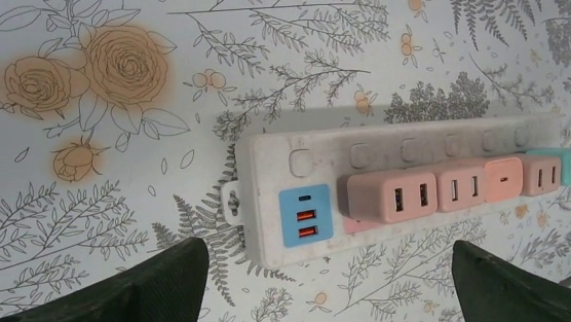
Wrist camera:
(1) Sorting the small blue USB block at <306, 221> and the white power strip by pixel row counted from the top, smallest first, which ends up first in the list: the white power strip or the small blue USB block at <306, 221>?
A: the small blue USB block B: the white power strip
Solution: B
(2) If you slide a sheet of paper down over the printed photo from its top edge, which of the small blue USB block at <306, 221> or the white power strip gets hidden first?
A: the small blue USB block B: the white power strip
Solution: B
